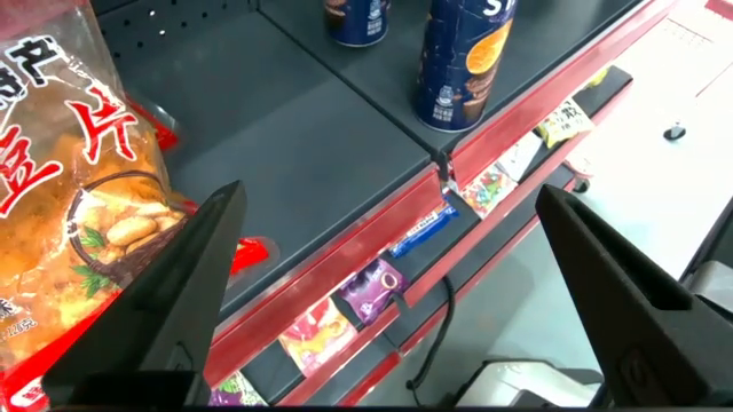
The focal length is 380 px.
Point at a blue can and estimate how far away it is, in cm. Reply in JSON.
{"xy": [470, 23], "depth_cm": 26.0}
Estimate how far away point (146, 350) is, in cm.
6.8
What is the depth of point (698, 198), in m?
1.397
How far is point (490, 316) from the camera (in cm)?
119.8
